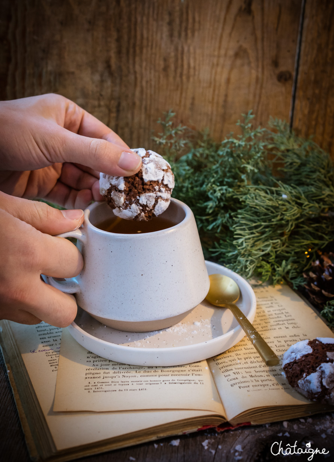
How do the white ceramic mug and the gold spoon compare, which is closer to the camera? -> the white ceramic mug
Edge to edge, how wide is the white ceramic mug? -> 9.6 centimeters
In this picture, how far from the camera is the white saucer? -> 36.5 centimeters
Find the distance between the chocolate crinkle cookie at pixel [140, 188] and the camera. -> 35.7 centimeters
